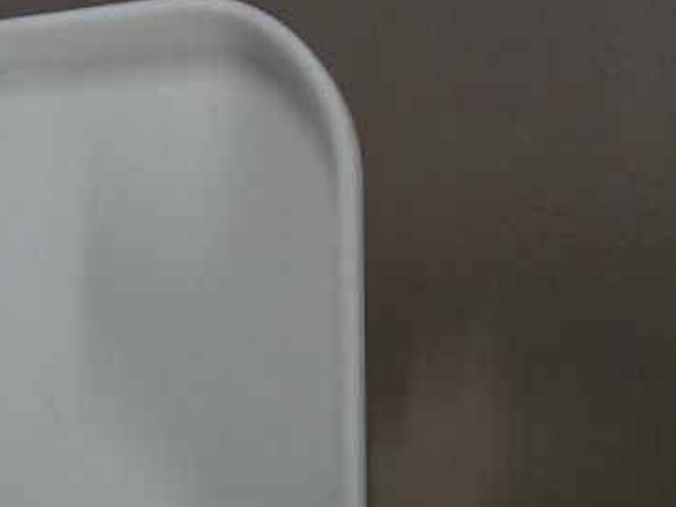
The real-world distance between the point at (339, 47) and the point at (637, 66) is approximately 73 millimetres.
The 3D distance between the point at (123, 73) and the point at (229, 261) comes to 56 millimetres.
The point at (419, 504) and the point at (567, 155) are 94 millimetres apart.
The range from the camera to the point at (637, 66) is 201 millimetres.
